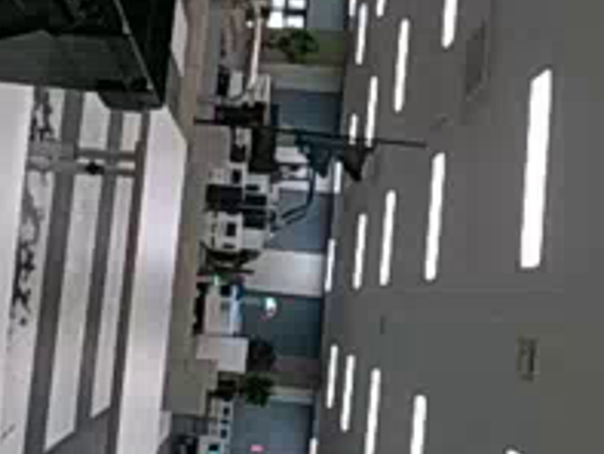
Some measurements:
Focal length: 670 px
Roughly how much farther back than the spot at (458, 372) is the spot at (381, 381)?
approx. 9.5 feet
Which lies at the greater depth: the spot at (538, 207) or the spot at (84, 277)?
the spot at (538, 207)
The spot at (522, 406) is how far from the camera?
approx. 14.7 feet
How far away does the spot at (68, 154) sit from the point where this was shot?
approx. 4.8 feet
How far from the camera would you say the spot at (489, 197) is?
approx. 18.6 feet
In the actual world, the spot at (68, 154) is how far from the spot at (538, 207)?
approx. 12.0 feet
